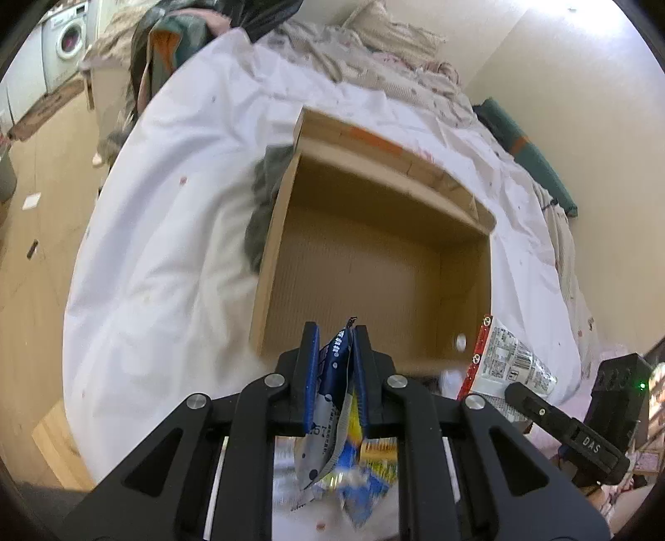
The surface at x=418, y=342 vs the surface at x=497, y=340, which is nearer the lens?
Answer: The surface at x=497, y=340.
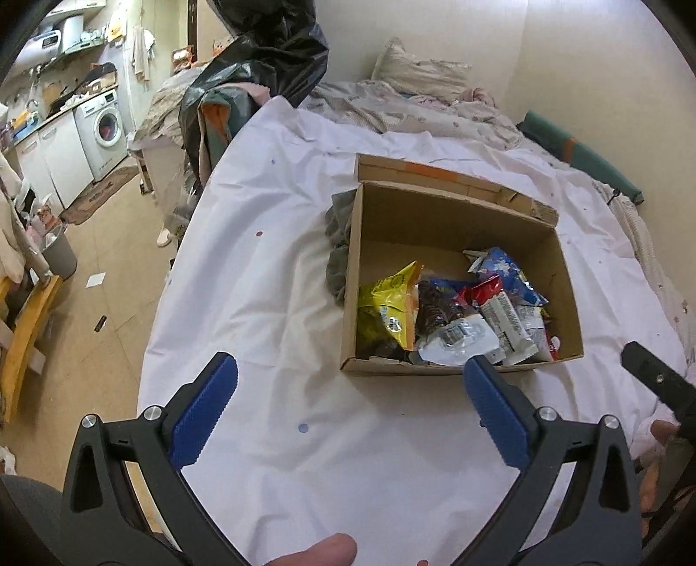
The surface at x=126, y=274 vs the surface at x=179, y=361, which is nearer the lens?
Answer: The surface at x=179, y=361.
